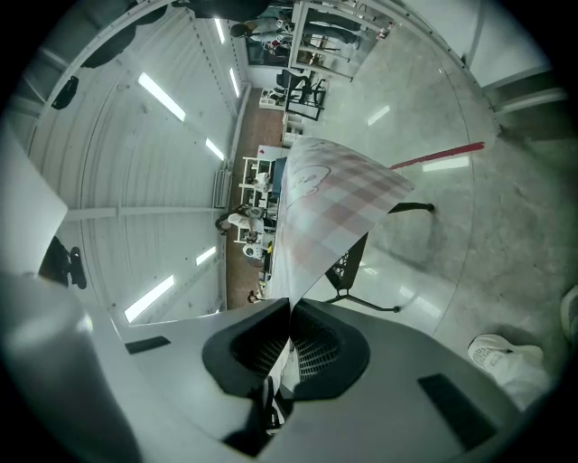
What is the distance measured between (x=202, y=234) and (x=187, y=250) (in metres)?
0.793

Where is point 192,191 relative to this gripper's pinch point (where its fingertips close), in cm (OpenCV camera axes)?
(-245.8, -109.0, 289.2)

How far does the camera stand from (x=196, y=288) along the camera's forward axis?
3.420 metres

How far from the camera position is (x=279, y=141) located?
4096 mm

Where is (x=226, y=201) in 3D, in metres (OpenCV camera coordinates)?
(-2.180, -1.060, 4.434)

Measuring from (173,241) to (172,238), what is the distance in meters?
0.109

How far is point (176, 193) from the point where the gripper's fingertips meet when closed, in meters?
3.488

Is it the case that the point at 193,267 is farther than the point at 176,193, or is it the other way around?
the point at 193,267

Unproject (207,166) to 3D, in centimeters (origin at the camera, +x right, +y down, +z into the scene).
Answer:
(-236.7, -188.1, 338.9)

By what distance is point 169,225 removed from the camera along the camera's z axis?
2340 millimetres

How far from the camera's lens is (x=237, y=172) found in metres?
4.274

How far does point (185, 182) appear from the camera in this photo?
2.651 meters

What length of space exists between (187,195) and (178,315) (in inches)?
118.23

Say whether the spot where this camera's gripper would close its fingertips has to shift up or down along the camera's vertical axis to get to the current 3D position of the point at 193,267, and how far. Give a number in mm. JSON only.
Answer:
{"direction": "down", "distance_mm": 972}

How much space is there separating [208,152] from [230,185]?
1332 millimetres

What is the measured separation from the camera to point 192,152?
2.619 metres

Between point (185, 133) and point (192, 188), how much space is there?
134.7 centimetres

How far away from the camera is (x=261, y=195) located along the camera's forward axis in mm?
4323

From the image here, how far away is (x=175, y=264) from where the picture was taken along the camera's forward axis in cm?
262.0

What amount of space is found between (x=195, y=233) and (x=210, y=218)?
0.864 m

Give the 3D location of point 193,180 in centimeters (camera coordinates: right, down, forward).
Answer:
(-243.5, -131.2, 295.1)

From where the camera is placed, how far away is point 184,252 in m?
2.970
